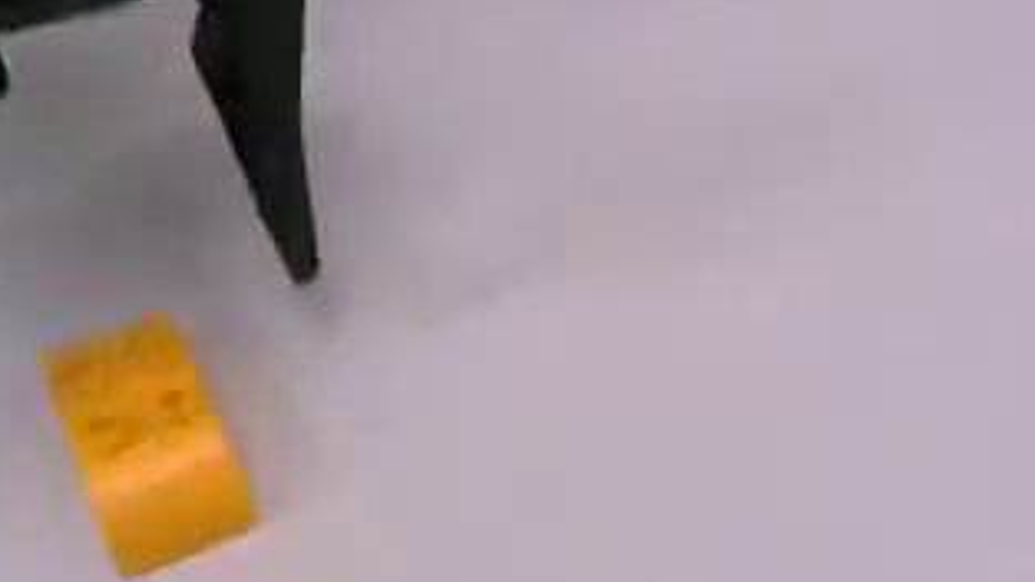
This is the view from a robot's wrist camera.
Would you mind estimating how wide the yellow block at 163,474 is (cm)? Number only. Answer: 3.0
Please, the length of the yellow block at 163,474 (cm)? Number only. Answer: 5.4
